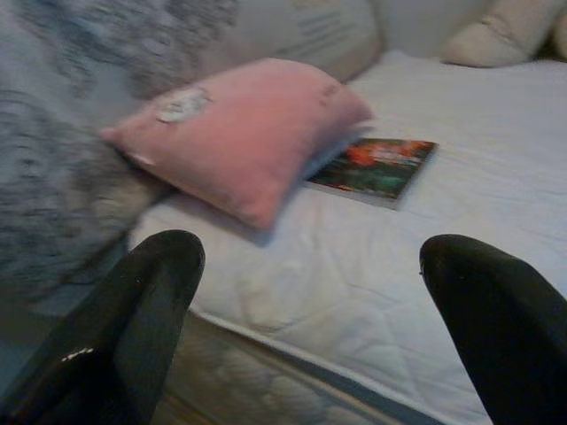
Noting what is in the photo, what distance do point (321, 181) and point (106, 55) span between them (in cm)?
33.9

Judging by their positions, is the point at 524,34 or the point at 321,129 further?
the point at 524,34

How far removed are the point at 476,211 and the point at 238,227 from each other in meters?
0.292

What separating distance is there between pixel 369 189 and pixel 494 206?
0.153 meters

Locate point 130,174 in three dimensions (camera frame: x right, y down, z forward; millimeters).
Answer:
(-217, -54, 499)

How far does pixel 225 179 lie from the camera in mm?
430

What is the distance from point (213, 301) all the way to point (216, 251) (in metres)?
0.061

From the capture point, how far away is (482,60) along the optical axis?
1.009 m

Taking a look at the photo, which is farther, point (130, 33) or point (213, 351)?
point (130, 33)

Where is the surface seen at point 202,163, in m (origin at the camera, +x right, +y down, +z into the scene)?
(-0.103, -0.061, 0.439)

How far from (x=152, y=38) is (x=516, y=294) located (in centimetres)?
58.7

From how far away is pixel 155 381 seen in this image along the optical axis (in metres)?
0.072

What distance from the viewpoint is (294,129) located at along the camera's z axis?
485 mm

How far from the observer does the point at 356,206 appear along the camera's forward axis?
46.0cm

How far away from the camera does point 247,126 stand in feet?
1.510

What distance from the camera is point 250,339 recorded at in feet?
1.226

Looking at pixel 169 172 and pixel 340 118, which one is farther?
pixel 340 118

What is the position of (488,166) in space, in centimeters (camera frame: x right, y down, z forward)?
(29.7, -6.9, 52.7)

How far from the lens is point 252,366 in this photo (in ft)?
1.251

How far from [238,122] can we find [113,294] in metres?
0.418

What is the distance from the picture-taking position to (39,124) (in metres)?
0.414

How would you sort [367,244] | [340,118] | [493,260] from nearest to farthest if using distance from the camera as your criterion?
1. [493,260]
2. [367,244]
3. [340,118]

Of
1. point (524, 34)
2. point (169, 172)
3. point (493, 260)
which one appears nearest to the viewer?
point (493, 260)
